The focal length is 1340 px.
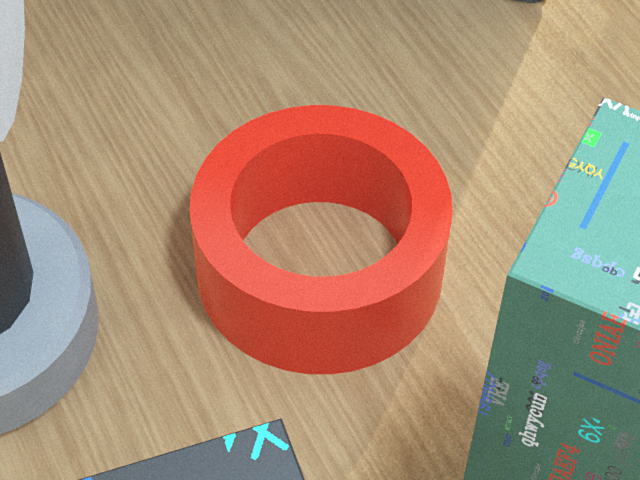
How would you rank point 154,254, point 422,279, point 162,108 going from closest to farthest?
point 422,279
point 154,254
point 162,108

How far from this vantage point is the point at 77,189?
62.3cm

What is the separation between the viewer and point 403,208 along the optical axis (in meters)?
0.582

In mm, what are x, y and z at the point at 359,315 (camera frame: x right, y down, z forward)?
(16, 30, 533)

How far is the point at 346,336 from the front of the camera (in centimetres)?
54.3

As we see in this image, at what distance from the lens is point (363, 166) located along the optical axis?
1.941 ft

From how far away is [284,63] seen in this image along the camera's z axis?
0.673 meters

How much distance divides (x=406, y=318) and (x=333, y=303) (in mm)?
40

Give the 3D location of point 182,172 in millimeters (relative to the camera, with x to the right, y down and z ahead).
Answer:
(-65, -32, 630)

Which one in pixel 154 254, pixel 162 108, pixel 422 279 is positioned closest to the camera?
pixel 422 279

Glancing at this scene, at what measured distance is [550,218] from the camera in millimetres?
349

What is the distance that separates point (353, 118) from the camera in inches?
23.12

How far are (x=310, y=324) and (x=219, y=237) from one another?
53 mm

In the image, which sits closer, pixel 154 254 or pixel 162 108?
pixel 154 254

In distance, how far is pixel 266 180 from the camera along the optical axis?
59.4cm

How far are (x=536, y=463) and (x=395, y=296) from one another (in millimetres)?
144

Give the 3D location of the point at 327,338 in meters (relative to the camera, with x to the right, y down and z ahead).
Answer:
(0.003, 0.040, 0.542)

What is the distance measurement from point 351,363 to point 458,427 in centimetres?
5.2

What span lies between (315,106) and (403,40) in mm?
111

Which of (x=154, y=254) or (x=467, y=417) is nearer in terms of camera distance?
(x=467, y=417)

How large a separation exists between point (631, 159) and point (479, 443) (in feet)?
0.336

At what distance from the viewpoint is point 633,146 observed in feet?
1.196
